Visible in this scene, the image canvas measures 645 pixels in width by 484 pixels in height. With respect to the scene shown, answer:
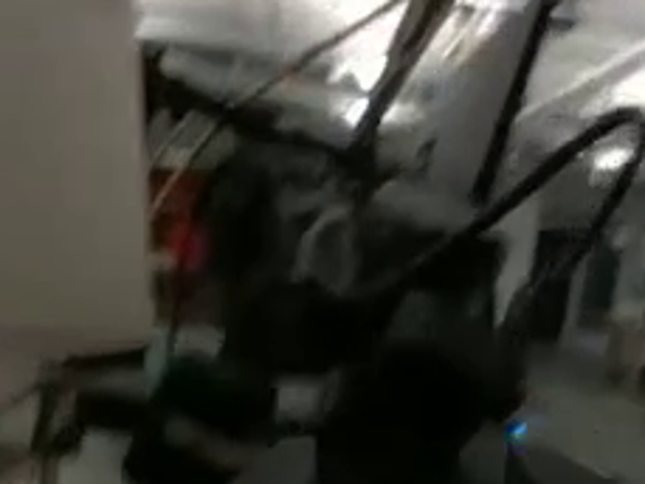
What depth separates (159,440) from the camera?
344 millimetres

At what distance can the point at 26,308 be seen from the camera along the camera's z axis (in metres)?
0.457

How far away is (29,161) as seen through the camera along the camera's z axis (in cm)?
47.3

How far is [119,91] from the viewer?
20.79 inches

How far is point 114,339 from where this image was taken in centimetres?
49.4

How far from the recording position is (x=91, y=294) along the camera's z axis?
0.483 metres

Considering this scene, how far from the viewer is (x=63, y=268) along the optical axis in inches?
18.65

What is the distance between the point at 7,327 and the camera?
450 mm

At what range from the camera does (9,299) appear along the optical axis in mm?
453
